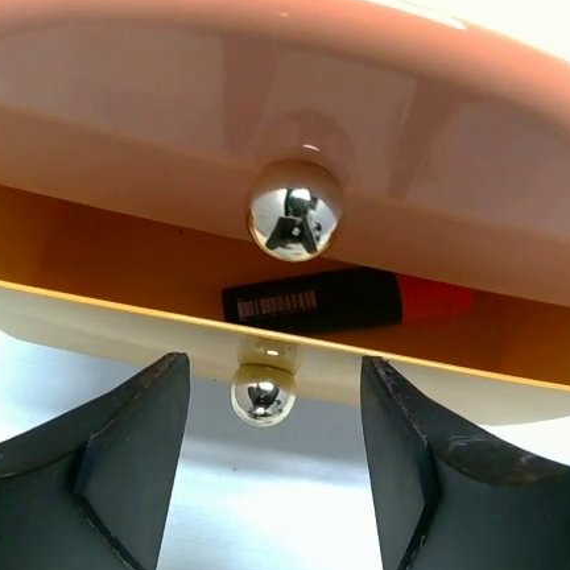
The horizontal offset in the image from the tool tip to the yellow drawer located at (70, 276) is 0.088 m to the left.
In this image, the highlighter located at (363, 297) sits on the gripper's right.
